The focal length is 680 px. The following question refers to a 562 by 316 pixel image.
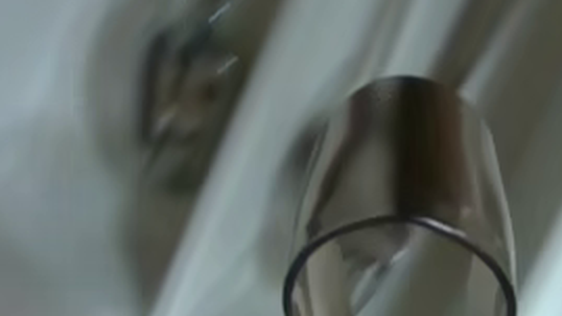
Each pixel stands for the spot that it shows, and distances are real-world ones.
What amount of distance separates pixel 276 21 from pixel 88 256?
116mm

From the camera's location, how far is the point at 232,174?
23.3cm

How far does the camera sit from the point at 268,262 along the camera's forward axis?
26.1 cm

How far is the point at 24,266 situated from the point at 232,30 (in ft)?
0.403

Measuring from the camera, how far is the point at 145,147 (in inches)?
10.57

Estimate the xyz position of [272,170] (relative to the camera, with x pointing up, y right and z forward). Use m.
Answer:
(-0.005, -0.002, 0.247)

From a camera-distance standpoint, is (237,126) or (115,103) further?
(115,103)

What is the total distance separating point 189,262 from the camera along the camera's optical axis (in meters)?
0.246

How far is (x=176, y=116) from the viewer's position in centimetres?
26.4

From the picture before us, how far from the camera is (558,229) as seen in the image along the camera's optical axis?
23.6 cm

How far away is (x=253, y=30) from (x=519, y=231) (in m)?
0.123

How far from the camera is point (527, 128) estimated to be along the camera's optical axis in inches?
9.32

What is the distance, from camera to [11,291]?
11.33 inches

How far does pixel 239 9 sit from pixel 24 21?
0.075 meters

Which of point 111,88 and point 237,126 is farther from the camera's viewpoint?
point 111,88

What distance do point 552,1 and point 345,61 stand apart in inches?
3.08

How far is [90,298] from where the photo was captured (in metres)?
0.282

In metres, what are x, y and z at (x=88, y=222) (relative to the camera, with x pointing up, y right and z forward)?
(-0.025, -0.072, 0.278)

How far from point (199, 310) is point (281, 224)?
0.047 metres

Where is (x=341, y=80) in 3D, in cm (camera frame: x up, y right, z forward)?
(2.8, 2.3, 24.9)
